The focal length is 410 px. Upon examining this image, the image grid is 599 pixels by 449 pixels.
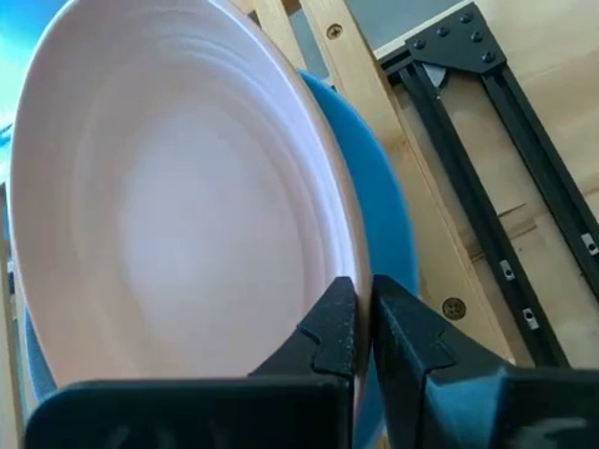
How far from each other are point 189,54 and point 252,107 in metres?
0.033

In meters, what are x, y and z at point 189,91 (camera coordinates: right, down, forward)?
(-0.041, -0.050, 0.154)

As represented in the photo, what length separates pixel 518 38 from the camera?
32.0cm

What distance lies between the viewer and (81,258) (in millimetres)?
196

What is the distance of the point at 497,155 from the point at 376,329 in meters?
0.277

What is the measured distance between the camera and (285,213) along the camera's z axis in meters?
0.141

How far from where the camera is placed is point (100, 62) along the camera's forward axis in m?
0.165

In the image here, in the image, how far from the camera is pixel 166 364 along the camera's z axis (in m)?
0.175

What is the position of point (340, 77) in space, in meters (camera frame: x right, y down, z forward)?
(0.020, -0.072, 0.198)

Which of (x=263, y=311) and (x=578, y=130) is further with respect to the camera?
(x=578, y=130)

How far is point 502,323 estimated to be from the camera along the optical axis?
0.290 m

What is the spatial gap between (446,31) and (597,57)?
0.383ft

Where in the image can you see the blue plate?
(373, 200)

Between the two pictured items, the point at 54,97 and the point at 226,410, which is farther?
the point at 54,97

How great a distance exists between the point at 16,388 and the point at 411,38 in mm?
392

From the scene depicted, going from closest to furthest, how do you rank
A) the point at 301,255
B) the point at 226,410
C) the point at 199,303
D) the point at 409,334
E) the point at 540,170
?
the point at 226,410
the point at 409,334
the point at 301,255
the point at 199,303
the point at 540,170

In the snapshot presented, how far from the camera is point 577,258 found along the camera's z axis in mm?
272

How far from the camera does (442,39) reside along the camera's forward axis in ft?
1.091
